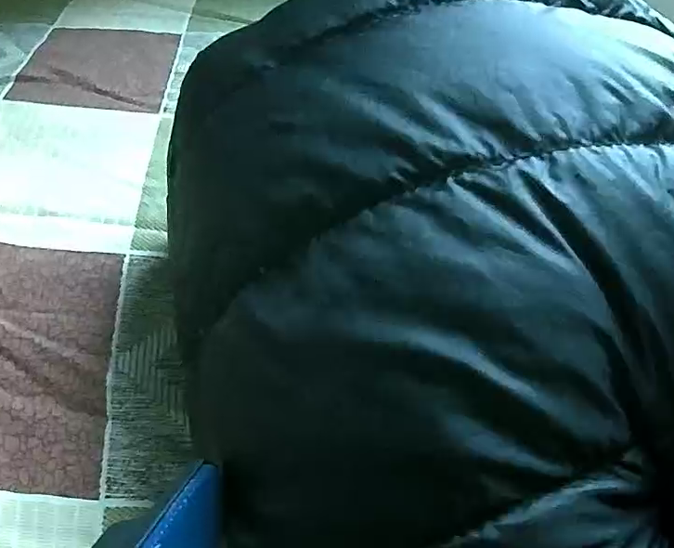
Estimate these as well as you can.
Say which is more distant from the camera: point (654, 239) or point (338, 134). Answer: point (338, 134)
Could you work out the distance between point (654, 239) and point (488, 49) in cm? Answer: 5.9 cm
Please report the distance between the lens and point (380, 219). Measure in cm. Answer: 10.8 cm
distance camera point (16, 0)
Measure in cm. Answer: 35.8 cm
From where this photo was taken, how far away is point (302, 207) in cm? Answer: 11.8 cm
